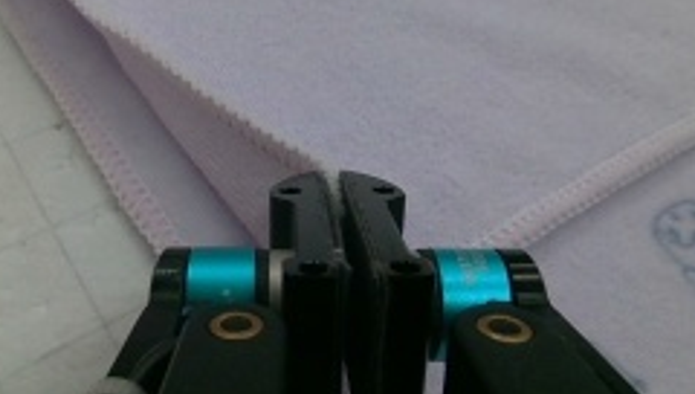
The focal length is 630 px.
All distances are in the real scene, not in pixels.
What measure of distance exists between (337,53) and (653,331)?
9.3 centimetres

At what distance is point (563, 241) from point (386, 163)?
42mm

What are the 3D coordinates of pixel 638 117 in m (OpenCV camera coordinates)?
(0.073, -0.020, 0.168)

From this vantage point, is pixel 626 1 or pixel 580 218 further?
pixel 626 1

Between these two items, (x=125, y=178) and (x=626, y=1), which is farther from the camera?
(x=626, y=1)

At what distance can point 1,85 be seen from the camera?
0.434 ft

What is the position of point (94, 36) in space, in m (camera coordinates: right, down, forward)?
(-0.062, -0.039, 0.146)

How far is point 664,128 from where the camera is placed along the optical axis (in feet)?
0.549

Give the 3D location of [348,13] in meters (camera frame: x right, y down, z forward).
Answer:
(0.000, -0.049, 0.169)

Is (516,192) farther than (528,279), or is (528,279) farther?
(516,192)

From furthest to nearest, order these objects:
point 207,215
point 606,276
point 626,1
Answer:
point 626,1 → point 606,276 → point 207,215

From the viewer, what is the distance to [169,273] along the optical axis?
0.083 meters

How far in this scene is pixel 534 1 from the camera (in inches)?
7.44

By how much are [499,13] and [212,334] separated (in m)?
0.144

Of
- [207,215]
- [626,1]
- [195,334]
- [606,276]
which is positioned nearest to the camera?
[195,334]

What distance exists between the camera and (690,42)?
19.2 cm

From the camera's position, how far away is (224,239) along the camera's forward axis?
0.107 meters

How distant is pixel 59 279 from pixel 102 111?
41 mm

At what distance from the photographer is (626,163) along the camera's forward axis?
158mm

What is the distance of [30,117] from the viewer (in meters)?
0.129

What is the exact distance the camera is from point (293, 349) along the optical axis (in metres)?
0.080

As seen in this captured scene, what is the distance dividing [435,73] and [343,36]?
0.026m

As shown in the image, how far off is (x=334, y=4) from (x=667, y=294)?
10.5 centimetres
